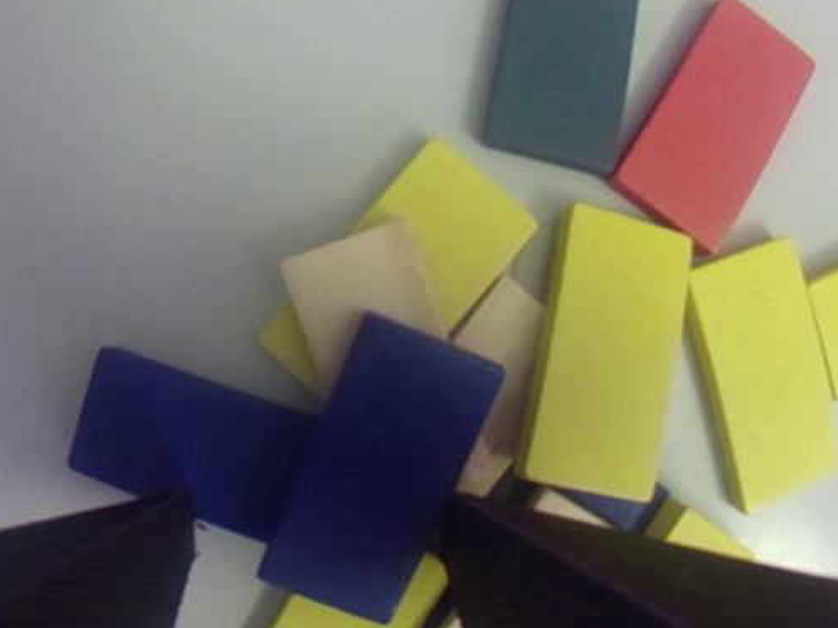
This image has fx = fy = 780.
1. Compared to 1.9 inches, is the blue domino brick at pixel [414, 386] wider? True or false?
false
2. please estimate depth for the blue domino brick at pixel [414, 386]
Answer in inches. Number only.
4.1
